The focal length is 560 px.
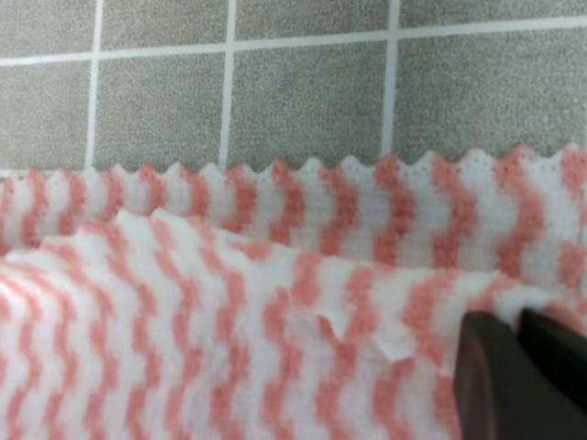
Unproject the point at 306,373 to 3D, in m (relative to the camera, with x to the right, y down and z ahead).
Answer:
(0.006, 0.036, 0.148)

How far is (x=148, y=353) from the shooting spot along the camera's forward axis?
163 mm

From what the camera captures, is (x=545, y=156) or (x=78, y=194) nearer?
(x=545, y=156)

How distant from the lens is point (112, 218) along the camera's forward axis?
0.556 feet

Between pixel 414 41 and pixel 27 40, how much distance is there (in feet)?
0.415

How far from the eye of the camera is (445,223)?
0.139 meters

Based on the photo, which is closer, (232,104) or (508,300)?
(508,300)

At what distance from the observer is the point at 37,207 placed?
0.179 m

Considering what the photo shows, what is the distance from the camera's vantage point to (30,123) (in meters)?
0.185

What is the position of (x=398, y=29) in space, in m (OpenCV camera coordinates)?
(0.030, -0.053, 0.145)

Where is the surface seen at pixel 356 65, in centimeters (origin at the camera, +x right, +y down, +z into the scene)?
(1.9, -4.5, 14.8)

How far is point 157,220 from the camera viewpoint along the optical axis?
0.162 meters

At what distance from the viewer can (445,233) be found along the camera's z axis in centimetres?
13.9

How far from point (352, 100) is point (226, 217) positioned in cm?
4.7

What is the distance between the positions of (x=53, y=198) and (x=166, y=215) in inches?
1.65

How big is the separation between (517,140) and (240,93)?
0.075 m

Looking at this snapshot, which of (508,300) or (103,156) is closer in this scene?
(508,300)

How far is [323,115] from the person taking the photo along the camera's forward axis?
15.1 cm

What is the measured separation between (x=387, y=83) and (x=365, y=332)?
6.4cm

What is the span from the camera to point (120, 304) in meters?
0.165
